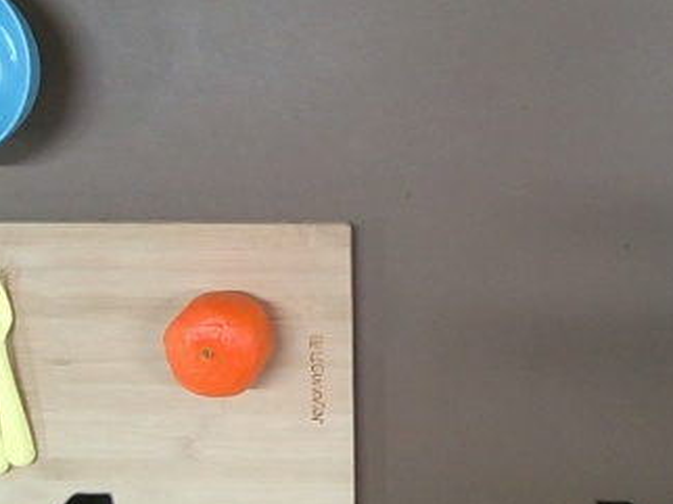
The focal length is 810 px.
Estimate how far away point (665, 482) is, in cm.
63.4
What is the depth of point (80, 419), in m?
0.625
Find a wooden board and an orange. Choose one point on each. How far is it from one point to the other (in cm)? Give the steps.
Wooden board: pixel (262, 454), depth ≈ 62.6 cm
Orange: pixel (220, 339), depth ≈ 55.2 cm
Offset across the image ≈ 9.9 cm
Depth offset = 62.6 − 55.2 = 7.4 cm
Total distance = √(offset across the image² + depth offset²) = √(9.9² + 7.4²) = 12.4 cm
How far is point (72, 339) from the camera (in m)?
0.614
